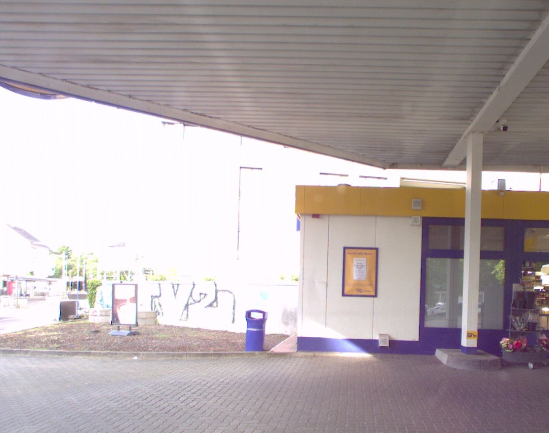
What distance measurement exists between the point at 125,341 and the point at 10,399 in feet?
16.9

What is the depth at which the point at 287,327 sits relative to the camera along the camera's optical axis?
13944mm

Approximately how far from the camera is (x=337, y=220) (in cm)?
941

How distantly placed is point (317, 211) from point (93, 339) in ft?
24.5

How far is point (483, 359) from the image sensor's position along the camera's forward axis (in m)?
7.07

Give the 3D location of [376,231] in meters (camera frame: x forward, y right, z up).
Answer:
(9.26, 2.21, -0.29)

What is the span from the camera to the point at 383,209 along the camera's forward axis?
30.1 ft

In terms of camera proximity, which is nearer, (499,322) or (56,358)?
(499,322)

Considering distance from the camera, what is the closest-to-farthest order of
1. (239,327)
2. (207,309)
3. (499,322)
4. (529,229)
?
1. (499,322)
2. (529,229)
3. (239,327)
4. (207,309)

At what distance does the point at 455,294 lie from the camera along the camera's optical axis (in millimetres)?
8791

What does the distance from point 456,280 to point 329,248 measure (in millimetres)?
2820

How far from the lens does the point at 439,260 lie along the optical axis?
8976 mm

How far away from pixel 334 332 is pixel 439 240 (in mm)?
2989

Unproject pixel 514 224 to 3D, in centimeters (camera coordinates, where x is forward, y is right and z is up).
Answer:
(878, 510, -12)

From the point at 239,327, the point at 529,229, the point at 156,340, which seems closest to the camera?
the point at 529,229

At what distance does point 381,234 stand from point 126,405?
5850mm

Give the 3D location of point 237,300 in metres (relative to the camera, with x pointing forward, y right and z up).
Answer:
(15.71, -1.27, -2.96)

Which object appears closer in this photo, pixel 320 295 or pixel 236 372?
pixel 236 372

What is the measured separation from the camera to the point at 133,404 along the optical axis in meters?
5.81

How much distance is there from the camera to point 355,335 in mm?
8934

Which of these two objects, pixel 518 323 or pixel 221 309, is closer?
pixel 518 323

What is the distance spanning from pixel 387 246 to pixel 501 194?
2590 millimetres

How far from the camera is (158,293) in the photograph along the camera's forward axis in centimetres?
1938
